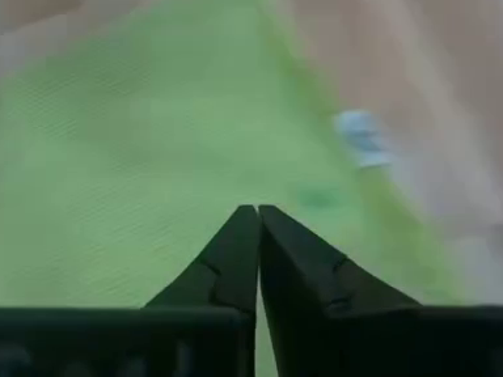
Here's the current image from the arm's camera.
- Length of the white tag in cm? Answer in JSON.
- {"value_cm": 2.3}
- What gripper opening do I need for the white tag in cm? Answer in JSON.
- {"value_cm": 1.2}
- I'd like the distance from the camera to the white tag. Measure in cm. Answer in JSON.
- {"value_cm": 16.0}
